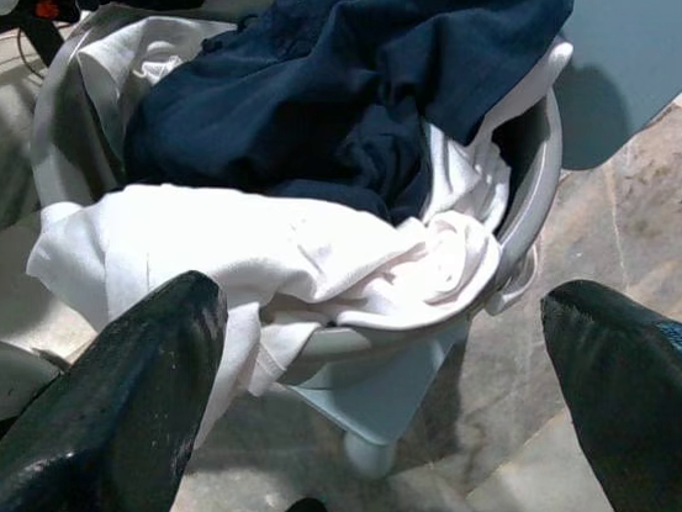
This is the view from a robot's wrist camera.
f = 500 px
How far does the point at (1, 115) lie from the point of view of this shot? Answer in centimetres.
about 109.0 cm
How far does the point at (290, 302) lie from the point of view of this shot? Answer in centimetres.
about 25.4 cm
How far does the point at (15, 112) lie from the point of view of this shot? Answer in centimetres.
about 109.5 cm
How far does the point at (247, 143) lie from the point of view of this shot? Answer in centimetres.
about 28.0 cm
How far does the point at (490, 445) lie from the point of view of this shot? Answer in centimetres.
about 80.0 cm
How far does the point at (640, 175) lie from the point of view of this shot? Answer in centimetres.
about 103.0 cm
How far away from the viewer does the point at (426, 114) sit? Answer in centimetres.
about 30.6 cm
